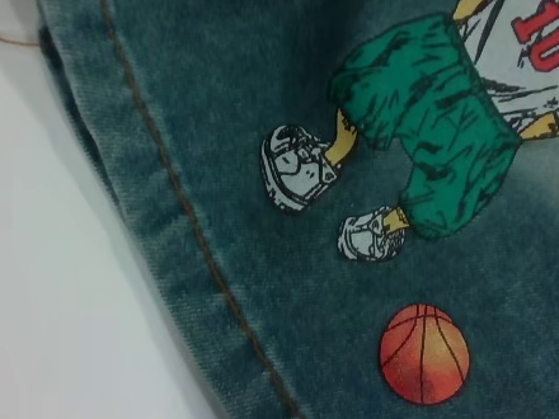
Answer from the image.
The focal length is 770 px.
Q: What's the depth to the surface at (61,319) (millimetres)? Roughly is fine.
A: 184
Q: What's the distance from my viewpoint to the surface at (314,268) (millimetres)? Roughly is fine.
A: 207
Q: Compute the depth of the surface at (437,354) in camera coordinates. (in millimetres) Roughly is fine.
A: 216
